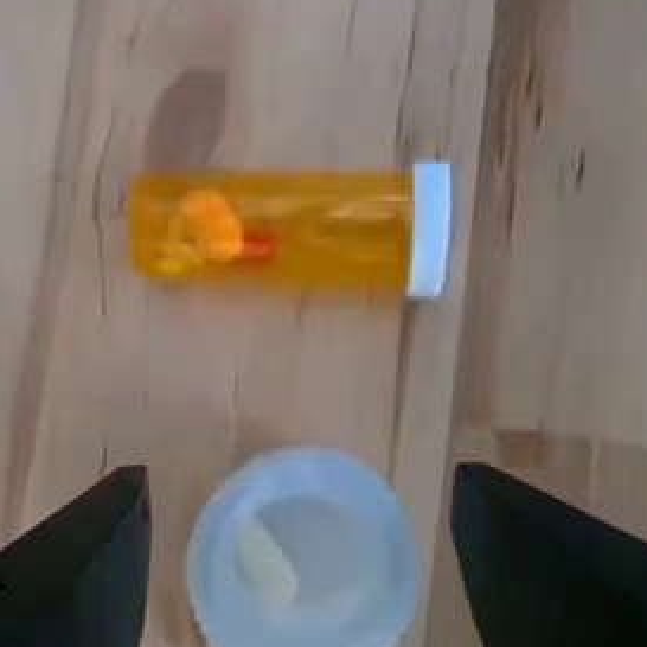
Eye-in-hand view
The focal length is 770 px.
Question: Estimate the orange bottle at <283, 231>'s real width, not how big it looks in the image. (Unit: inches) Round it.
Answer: Roughly 1 in

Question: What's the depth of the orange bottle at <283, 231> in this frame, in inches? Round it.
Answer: Roughly 6 in

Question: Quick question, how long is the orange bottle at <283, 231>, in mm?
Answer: Roughly 65 mm

